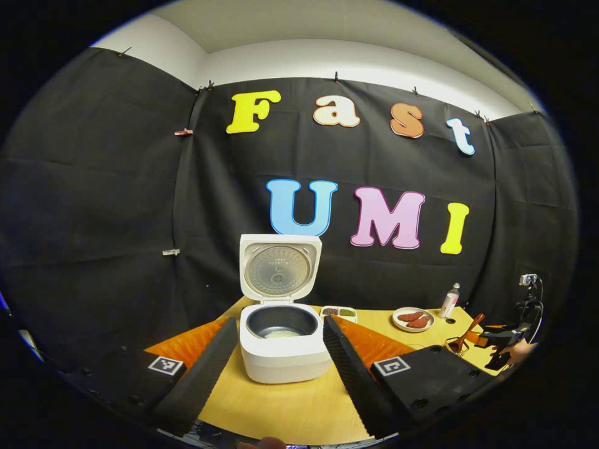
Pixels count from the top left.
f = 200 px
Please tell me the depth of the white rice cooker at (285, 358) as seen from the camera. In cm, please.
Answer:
31.1 cm
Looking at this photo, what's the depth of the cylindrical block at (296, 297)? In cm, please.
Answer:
Cylindrical block not found
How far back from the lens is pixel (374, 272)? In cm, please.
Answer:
88.2 cm
